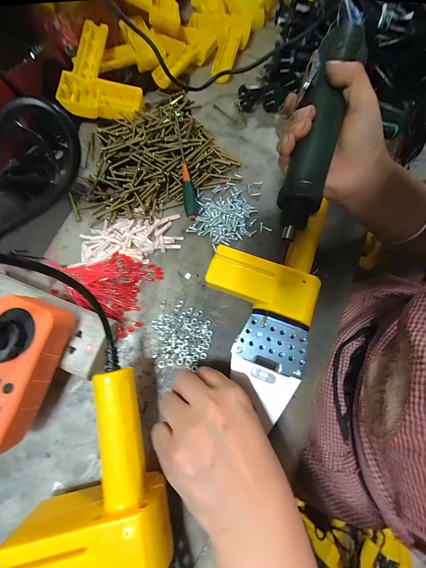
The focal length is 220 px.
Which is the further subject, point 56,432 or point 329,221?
point 329,221

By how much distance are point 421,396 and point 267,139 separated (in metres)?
0.366

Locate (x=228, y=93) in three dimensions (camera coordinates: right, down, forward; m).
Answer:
(0.026, -0.321, 0.375)

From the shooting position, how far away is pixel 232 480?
13.7cm

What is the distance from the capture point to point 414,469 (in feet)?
0.535

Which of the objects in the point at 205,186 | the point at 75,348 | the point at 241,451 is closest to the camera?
the point at 241,451

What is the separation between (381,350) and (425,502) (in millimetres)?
138

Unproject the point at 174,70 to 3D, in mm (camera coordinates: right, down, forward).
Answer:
(-65, -364, 381)

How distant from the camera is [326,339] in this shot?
0.247 metres

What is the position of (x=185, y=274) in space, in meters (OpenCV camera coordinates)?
(-0.034, -0.011, 0.276)

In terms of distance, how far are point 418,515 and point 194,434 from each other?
0.174m

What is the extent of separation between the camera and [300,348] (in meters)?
0.218

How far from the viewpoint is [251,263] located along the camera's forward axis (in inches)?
8.83

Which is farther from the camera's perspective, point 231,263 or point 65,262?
point 65,262

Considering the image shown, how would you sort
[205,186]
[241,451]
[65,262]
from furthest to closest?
[205,186] > [65,262] > [241,451]

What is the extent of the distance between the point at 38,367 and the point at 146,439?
0.396 ft

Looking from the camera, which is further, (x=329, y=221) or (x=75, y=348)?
(x=329, y=221)

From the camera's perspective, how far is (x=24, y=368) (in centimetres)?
18.9

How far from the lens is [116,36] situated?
38.6cm

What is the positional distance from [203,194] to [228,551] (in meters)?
0.336

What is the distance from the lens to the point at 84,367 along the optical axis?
21.7 centimetres

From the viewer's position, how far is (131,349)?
0.819ft

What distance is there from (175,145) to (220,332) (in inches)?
10.02
